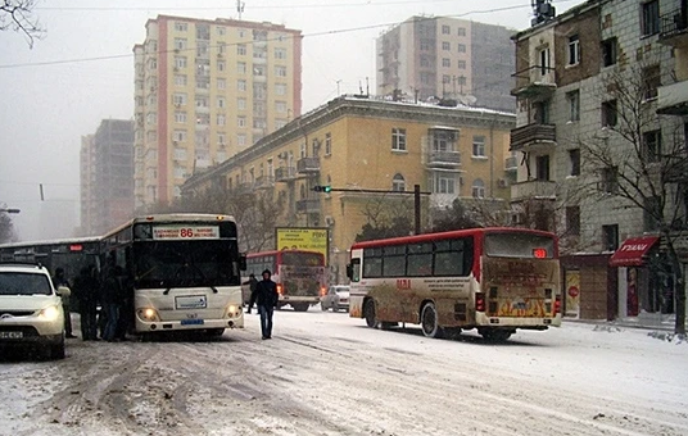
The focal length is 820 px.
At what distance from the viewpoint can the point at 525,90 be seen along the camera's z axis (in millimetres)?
43727

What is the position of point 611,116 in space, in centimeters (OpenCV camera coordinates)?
(1283, -489, 3961)

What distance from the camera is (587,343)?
2305 cm

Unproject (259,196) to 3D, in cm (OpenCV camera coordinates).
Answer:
(-783, -197, 7633)

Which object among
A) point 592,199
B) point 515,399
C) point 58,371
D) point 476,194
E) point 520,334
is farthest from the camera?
point 476,194

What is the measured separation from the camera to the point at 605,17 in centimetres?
3964

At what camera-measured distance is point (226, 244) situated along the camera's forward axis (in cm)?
1992

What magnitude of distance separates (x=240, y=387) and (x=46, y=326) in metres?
4.99

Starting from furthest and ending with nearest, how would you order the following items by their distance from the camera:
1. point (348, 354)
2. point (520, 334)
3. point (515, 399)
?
point (520, 334), point (348, 354), point (515, 399)

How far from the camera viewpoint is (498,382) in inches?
510

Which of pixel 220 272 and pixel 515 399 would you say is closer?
pixel 515 399

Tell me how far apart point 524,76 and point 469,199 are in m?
19.4

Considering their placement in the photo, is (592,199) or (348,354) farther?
(592,199)

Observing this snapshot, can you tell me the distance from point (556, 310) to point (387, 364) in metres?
8.02

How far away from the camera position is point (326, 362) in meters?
15.1

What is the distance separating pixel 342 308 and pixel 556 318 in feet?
79.3

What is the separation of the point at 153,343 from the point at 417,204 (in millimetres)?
18801

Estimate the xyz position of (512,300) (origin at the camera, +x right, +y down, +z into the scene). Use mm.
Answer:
(4289, 2105, 20921)

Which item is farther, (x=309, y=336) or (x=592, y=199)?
(x=592, y=199)

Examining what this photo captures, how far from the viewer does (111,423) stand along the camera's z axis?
28.6 ft

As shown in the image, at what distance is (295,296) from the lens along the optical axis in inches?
1674

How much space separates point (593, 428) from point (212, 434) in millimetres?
4176

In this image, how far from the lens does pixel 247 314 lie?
37.8 m
